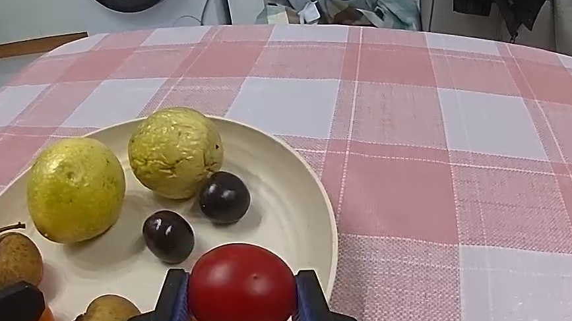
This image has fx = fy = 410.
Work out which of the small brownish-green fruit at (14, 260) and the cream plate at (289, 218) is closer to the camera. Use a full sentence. Between the small brownish-green fruit at (14, 260) and the cream plate at (289, 218), the one that comes first in depth is the small brownish-green fruit.
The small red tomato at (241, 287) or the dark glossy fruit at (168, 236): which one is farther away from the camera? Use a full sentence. When the small red tomato at (241, 287) and the dark glossy fruit at (168, 236) are compared by camera distance, the farther is the dark glossy fruit.
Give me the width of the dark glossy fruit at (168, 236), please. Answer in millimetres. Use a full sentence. For the dark glossy fruit at (168, 236), the width is 25 millimetres.
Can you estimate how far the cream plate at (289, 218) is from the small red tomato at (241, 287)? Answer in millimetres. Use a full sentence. The straight-line distance between the small red tomato at (241, 287) and the cream plate at (289, 218) is 92 millimetres.
